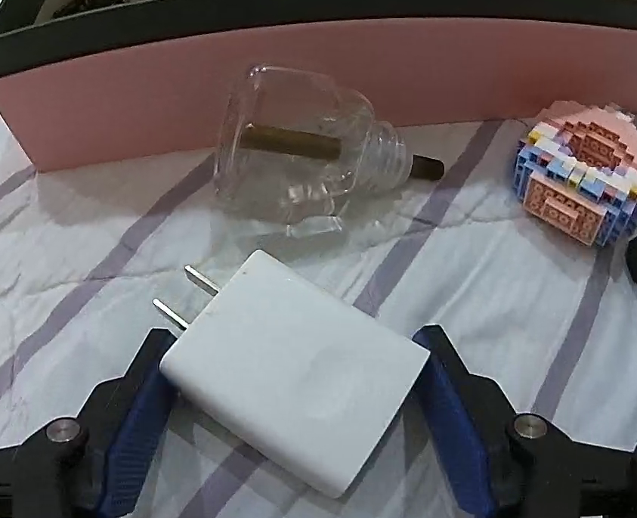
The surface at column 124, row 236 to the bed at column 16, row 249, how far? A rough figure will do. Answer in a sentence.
The Euclidean distance from the surface at column 124, row 236 to the bed at column 16, row 249 measures 4 cm.
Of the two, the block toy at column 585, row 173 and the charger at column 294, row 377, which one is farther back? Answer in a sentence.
In terms of distance to the camera, between the block toy at column 585, row 173 and the charger at column 294, row 377 the larger belongs to the block toy.
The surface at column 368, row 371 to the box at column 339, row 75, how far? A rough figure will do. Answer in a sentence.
The estimated distance from the box at column 339, row 75 to the surface at column 368, row 371 is 9 cm.
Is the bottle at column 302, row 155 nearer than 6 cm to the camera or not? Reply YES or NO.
NO
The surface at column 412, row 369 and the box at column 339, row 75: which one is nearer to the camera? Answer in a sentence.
Between the surface at column 412, row 369 and the box at column 339, row 75, the one closer to the camera is the surface at column 412, row 369.
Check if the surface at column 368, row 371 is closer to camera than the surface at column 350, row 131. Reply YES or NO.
YES
